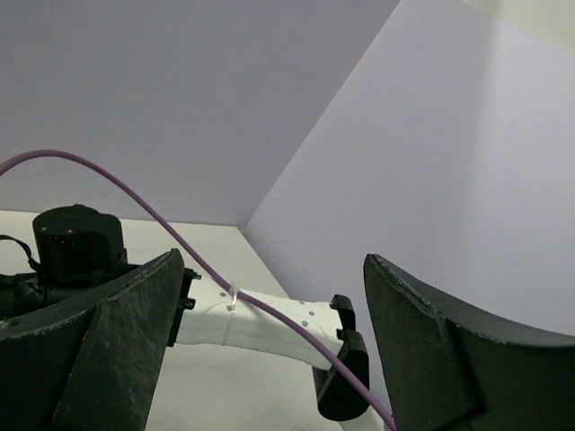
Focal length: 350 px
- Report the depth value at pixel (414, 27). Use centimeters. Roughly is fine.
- Approximately 91cm.
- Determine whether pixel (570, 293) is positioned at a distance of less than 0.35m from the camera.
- No.
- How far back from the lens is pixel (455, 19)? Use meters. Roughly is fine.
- Depth: 0.85m.
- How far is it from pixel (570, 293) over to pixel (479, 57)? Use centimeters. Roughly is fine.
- About 55cm.
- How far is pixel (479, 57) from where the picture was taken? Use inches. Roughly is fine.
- About 32in.
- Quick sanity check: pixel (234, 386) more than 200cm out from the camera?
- No.
